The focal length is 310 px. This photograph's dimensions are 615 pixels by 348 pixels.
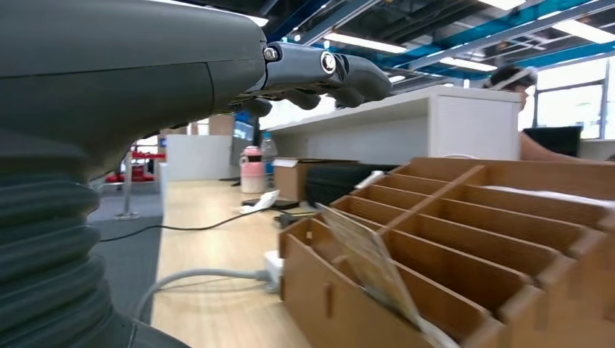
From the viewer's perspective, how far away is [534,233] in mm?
174

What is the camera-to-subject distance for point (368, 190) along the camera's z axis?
1.053 ft

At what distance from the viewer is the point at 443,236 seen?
0.206 meters

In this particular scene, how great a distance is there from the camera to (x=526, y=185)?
226mm

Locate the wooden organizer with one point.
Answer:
(463,246)
